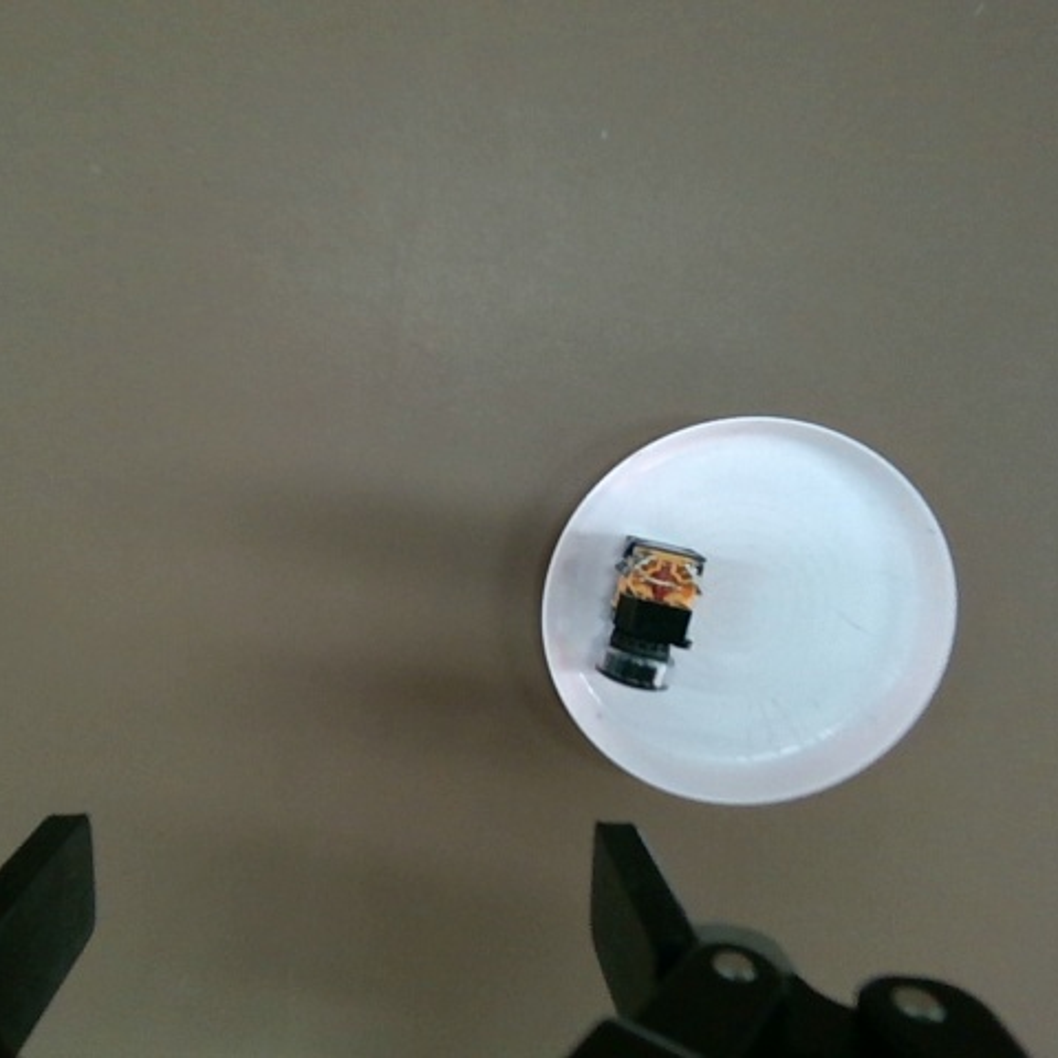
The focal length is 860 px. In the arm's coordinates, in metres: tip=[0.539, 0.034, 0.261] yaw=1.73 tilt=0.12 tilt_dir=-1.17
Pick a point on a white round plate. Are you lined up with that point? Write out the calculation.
White round plate: at (814, 660)
Spot straight below the gripper: (443, 576)
Offset right in the image ≈ 0.178 m
Offset up in the image ≈ -0.038 m
Image right, in the arm's axes = (cos(yaw), sin(yaw)) = (cos(1.73), sin(1.73)) = (-0.159, 0.987)
Image up, in the arm's axes = (-sin(yaw), cos(yaw)) = (-0.987, -0.159)
Move = offset right · image right + offset up · image up = 0.178 · (-0.159, 0.987) + (-0.038) · (-0.987, -0.159) = (0.009, 0.182) m
Goal = tip + move = (0.539, 0.034) + (0.009, 0.182) = (0.548, 0.216) m
Length of the move = √(0.009² + 0.182²) = 0.182 m
Lined up (within 0.02 m)? 0.182 ≥ 0.02, so no
